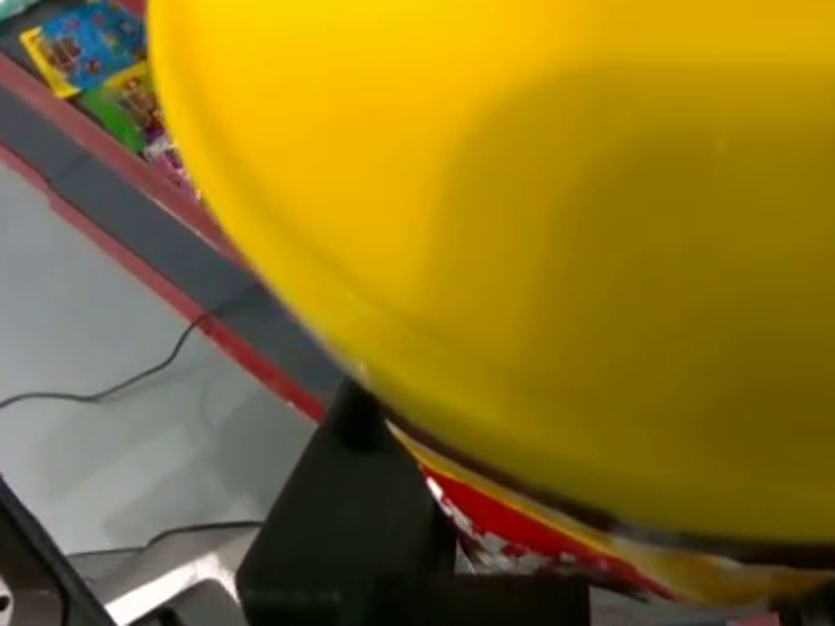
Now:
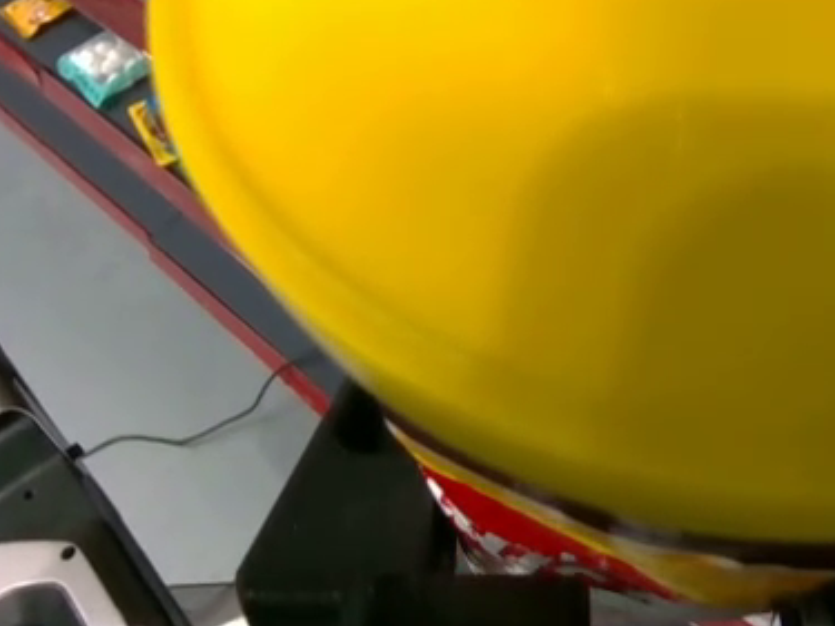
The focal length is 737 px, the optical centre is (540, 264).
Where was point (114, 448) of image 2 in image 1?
[15, 407]
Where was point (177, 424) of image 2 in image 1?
[86, 379]
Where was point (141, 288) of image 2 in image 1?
[39, 238]
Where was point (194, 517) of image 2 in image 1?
[108, 475]
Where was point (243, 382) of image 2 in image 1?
[159, 335]
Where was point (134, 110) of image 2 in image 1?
[27, 37]
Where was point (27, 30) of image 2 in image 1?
out of view
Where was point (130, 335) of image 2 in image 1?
[29, 288]
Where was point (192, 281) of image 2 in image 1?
[98, 230]
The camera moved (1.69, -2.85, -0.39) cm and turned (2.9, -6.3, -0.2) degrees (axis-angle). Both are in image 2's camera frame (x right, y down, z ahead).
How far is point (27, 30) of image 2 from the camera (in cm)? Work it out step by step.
In image 1: out of view, so can't triangulate
Depth ≈ 108.9 cm
